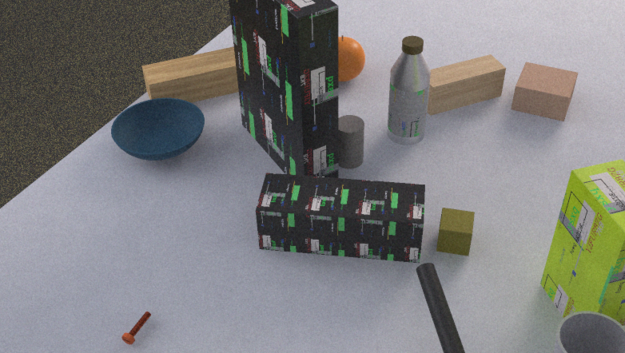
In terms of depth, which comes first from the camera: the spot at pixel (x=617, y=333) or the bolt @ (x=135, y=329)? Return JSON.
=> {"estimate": "spot at pixel (x=617, y=333)"}
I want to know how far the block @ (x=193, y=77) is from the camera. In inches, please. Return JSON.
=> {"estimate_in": 47.0}
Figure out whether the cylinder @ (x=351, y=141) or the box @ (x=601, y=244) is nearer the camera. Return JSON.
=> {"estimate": "box"}
